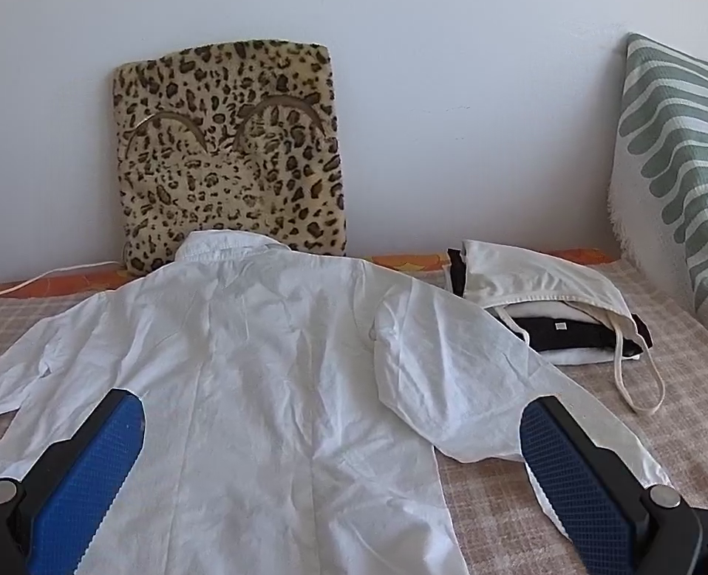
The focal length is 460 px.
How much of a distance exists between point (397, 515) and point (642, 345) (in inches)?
13.35

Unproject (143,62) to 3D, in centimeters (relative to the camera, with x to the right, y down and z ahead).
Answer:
(-33.4, -36.1, 61.0)

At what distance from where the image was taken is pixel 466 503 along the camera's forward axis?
32.5 cm

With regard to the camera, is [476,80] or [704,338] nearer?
[704,338]

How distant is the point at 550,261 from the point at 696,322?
0.871 ft

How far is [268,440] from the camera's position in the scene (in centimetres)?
38.2

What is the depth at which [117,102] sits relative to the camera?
2.051 ft

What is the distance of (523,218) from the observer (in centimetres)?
81.0

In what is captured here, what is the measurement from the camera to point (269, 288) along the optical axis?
0.598 meters

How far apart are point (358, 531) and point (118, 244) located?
2.254ft

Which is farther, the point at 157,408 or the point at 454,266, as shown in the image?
the point at 454,266

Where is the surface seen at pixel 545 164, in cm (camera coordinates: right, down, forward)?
(35.8, -22.5, 77.1)

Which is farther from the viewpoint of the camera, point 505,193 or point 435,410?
point 505,193

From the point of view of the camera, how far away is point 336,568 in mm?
265

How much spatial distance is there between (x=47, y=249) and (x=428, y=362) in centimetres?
75.4

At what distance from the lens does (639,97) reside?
2.196 feet

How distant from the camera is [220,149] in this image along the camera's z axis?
0.660m

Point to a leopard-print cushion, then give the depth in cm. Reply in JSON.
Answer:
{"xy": [230, 156], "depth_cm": 66.3}
